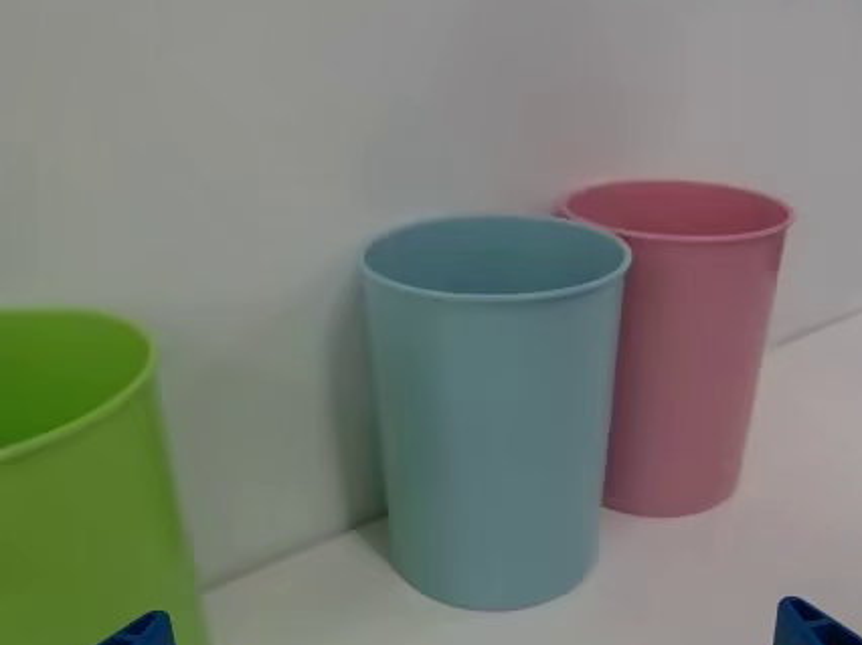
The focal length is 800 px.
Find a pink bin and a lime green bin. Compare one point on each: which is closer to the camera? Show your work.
Pink bin: pixel (686, 342), depth ≈ 54.6 cm
Lime green bin: pixel (69, 565), depth ≈ 32.6 cm
Compare the depths: 32.6 < 54.6
Answer: lime green bin
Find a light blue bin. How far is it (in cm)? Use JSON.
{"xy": [496, 403], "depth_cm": 45.4}
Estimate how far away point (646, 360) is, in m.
0.556
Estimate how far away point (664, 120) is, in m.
0.644
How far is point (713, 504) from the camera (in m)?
0.628
